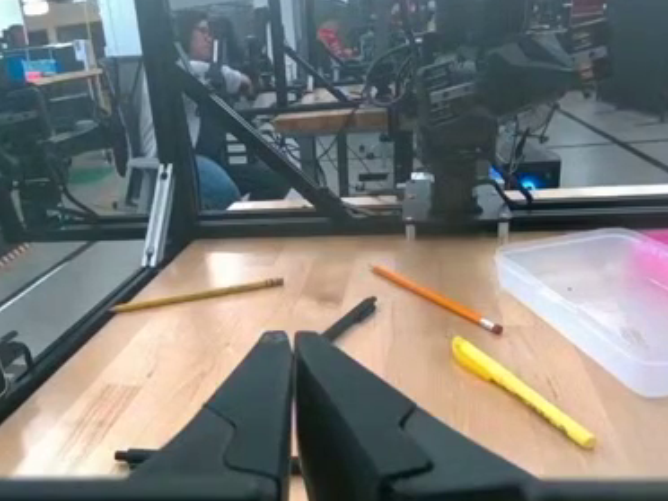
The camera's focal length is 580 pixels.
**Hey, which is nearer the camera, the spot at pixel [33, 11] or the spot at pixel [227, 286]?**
the spot at pixel [227, 286]

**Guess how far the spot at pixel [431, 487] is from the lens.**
2.2 in

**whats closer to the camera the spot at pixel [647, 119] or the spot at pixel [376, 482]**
the spot at pixel [376, 482]

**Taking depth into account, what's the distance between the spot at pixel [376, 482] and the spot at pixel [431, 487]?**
0.3 in

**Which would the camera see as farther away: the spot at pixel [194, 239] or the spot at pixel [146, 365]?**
the spot at pixel [194, 239]

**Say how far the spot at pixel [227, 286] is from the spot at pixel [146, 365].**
6.9 in

